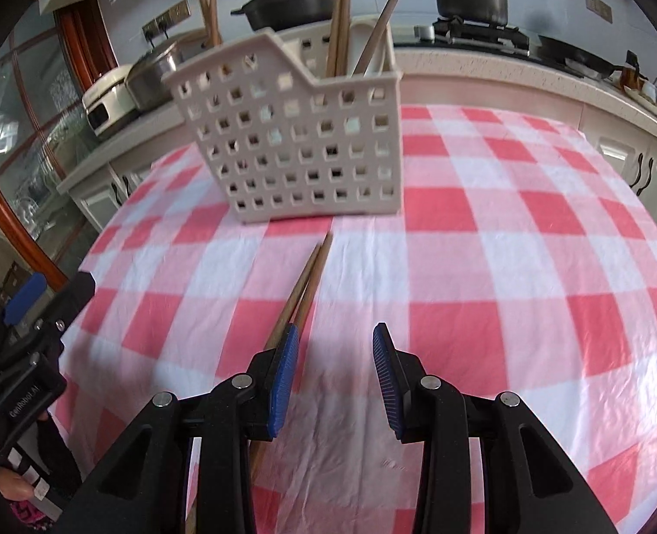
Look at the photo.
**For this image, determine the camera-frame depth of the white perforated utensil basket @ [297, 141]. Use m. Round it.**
0.16 m

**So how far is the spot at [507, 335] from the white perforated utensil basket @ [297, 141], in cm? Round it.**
17 cm

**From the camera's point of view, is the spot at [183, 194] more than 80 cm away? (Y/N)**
N

